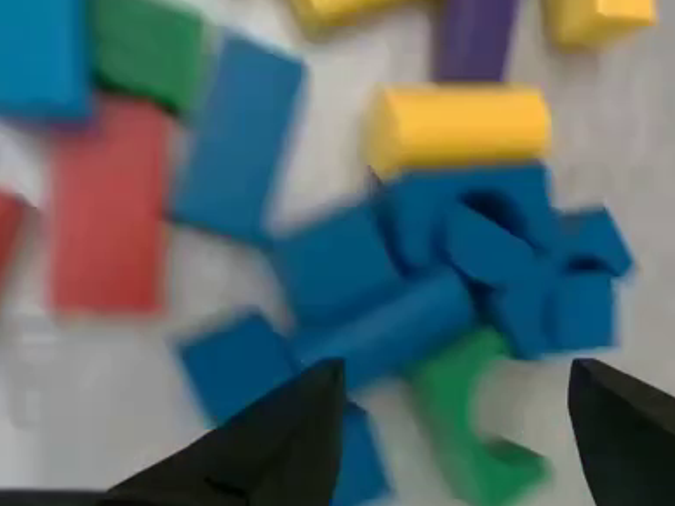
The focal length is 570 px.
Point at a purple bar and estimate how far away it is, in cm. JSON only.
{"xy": [467, 21], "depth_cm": 19.4}
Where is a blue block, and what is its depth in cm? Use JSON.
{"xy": [242, 120], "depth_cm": 17.3}
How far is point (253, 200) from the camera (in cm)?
17.5
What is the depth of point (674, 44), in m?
0.263
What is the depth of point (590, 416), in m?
0.095
